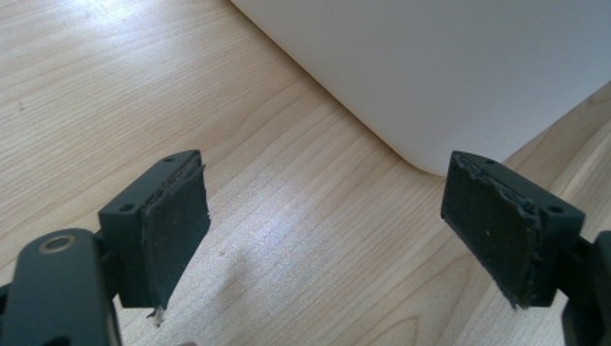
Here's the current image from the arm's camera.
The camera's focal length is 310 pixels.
Input: Looking at this photo, what's the depth of the surface at (447, 13)?
Output: About 11.4 cm.
Input: Any idea how far the white plastic bin at (446, 65) is from the surface at (545, 276)? If it isn't there, say 'null'.
Output: About 8.5 cm.
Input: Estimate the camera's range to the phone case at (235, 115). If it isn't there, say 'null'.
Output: null
